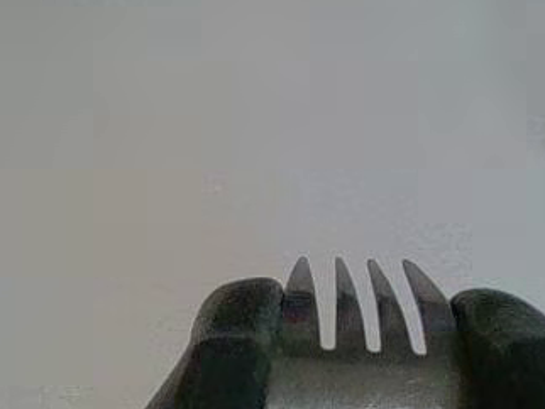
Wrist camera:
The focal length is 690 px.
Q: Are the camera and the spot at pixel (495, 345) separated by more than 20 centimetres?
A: No.
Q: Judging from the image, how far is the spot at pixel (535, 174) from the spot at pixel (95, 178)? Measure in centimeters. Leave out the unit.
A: 16.2
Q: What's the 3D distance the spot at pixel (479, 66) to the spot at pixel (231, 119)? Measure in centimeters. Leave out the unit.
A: 10.6
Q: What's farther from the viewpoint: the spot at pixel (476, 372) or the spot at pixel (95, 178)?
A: spot at pixel (95, 178)
